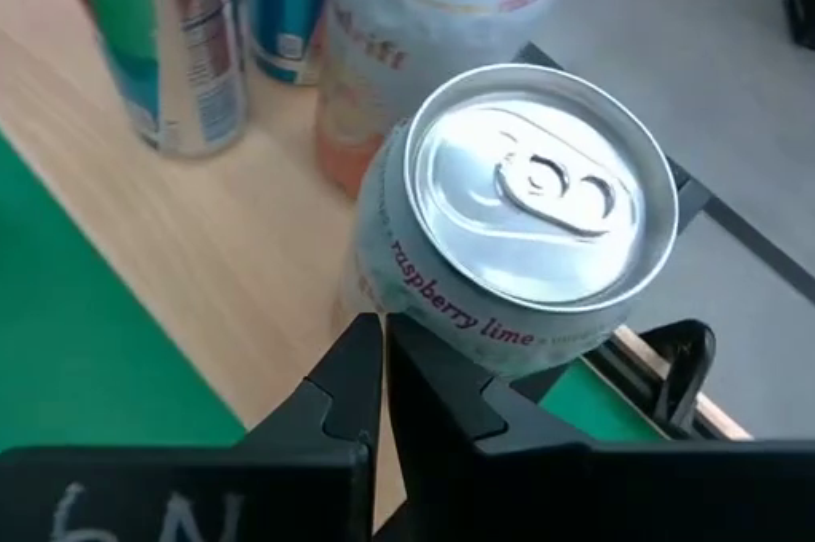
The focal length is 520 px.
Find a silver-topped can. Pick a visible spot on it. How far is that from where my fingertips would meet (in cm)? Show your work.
Where the fingertips would meet: at (393, 338), depth ≈ 10.9 cm
Silver-topped can: at (517, 208), depth ≈ 10.0 cm
Ahead = object depth - fingertip depth = 10.0 - 10.9 = -0.9 cm
Right of the fingertips ≈ 2.3 cm
Down from the fingertips ≈ -2.7 cm
Total distance = √(ahead² + right² + down²) = √((-0.9)² + 2.3² + (-2.7)²) = 3.7 cm
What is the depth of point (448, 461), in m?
0.07
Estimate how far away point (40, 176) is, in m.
0.23
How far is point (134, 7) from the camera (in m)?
0.15
